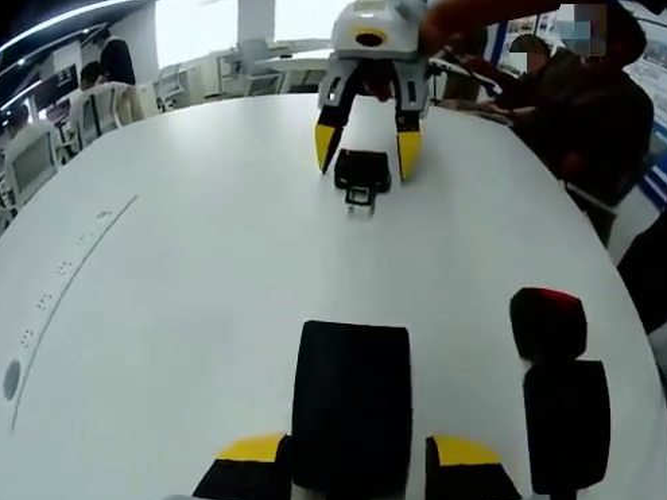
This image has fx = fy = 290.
Which is at less depth: the surface at (365, 155) or the surface at (474, 140)?
Answer:
surface at (365, 155)
In the actual world, the surface at (320, 314) is how far from the surface at (330, 109)? (in centimeters) Just the number.
Answer:
20.2
Report the depth value at the surface at (458, 227). (in centimeters) Just the number.
Answer:
22.7
Which one is closer up, the surface at (291, 64) or the surface at (320, 314)?
Answer:
surface at (320, 314)
If you measured straight from the surface at (202, 382) to the surface at (474, 140) with a ruler, what would you get? (in centimeters) Just the number.
Answer:
48.1
Is the surface at (330, 109) nearer the camera than the surface at (202, 382) is? Return a boolean.
Answer:
False
need distance the surface at (291, 64) to the surface at (458, 227)
(in centimeters) Just the number.
Answer:
204.3
